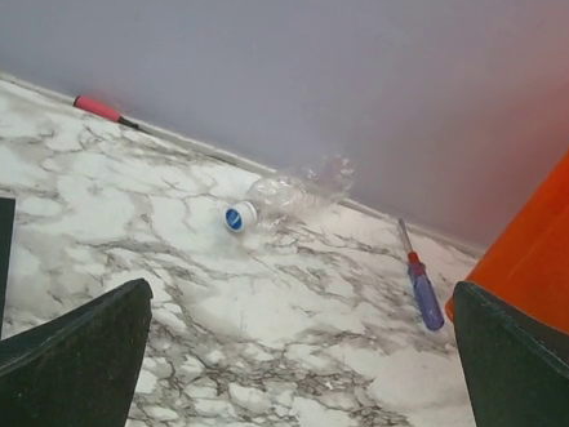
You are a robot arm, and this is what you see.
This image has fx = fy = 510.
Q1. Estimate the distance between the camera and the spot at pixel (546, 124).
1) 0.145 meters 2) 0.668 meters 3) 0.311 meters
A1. 2

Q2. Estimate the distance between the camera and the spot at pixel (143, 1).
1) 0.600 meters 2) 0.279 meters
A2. 1

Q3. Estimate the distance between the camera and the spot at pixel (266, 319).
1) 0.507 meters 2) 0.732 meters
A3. 1

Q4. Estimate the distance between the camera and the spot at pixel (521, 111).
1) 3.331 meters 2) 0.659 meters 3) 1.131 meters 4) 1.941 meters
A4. 2

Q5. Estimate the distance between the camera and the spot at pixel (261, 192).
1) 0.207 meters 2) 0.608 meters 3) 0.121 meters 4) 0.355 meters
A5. 2

